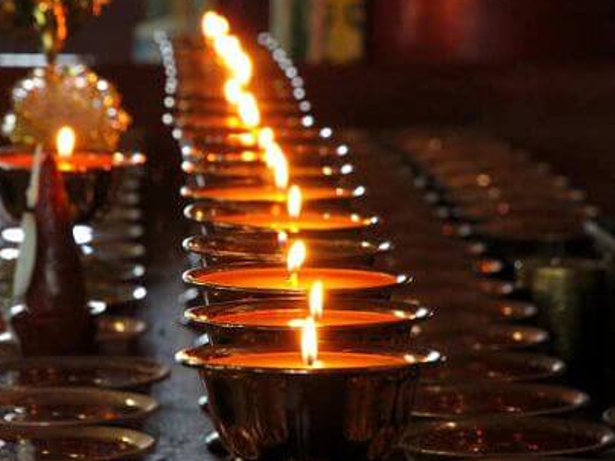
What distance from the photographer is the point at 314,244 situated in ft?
9.26

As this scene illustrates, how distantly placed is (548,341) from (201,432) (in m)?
0.86

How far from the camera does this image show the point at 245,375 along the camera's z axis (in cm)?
221

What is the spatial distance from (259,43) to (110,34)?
12731mm

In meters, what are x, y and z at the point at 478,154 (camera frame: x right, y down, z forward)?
(0.41, -0.18, 6.75)

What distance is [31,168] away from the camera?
14.1 ft

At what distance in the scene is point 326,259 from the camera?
2.75 m

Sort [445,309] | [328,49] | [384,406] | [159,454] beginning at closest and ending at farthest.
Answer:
[384,406] < [159,454] < [445,309] < [328,49]

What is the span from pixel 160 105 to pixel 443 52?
1150 mm

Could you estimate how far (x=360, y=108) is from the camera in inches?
334

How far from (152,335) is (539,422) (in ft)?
4.20

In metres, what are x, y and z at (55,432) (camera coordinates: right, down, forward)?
(-0.25, 0.20, 2.78)

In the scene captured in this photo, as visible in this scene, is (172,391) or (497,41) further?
(497,41)

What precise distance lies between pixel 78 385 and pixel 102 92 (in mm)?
2748

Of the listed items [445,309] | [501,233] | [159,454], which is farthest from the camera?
[501,233]

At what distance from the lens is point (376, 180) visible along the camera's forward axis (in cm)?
584

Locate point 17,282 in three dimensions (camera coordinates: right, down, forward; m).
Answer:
(-0.38, 0.07, 3.69)

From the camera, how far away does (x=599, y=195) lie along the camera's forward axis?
818 cm

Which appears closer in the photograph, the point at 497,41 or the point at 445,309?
the point at 445,309

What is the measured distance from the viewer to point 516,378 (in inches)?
131

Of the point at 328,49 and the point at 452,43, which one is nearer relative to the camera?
the point at 452,43

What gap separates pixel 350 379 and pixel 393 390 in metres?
0.06

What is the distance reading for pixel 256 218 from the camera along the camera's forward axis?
3185 millimetres
